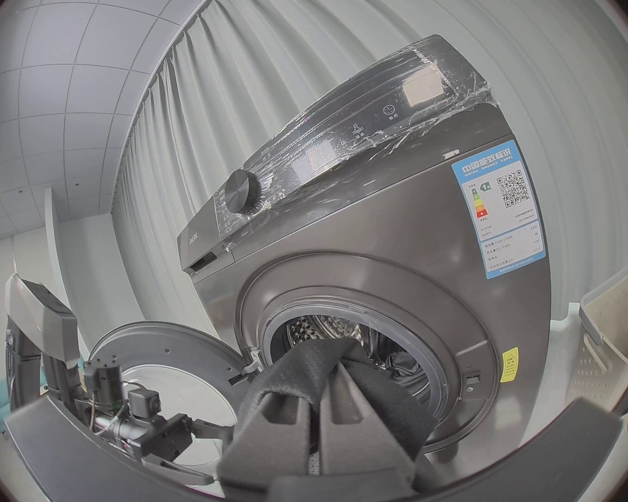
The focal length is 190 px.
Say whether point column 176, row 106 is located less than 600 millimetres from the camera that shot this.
No.
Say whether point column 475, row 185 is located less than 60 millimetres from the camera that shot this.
No.
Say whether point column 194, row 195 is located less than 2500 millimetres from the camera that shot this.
Yes.
